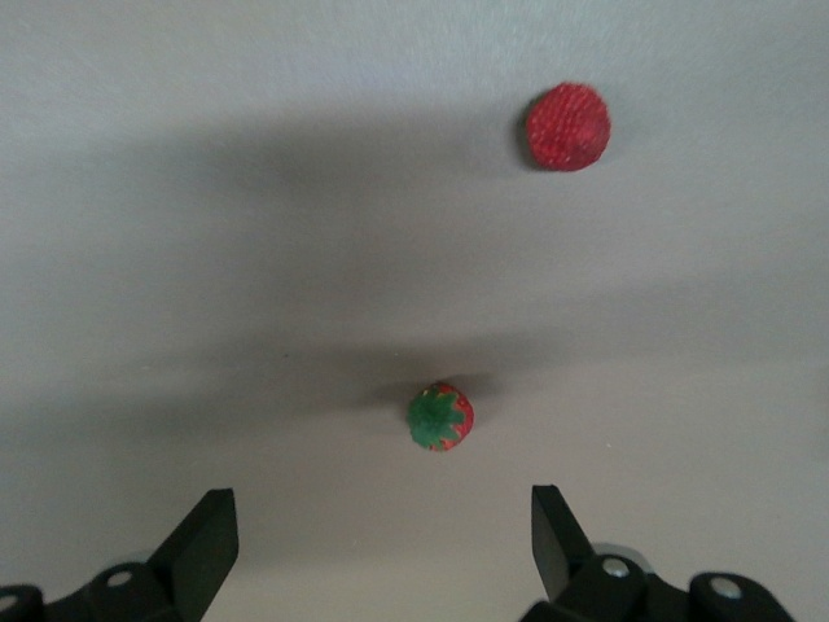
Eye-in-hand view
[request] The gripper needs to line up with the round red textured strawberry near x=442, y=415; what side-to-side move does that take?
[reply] right: 0.023m
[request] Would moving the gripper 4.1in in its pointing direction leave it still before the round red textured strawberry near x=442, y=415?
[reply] no
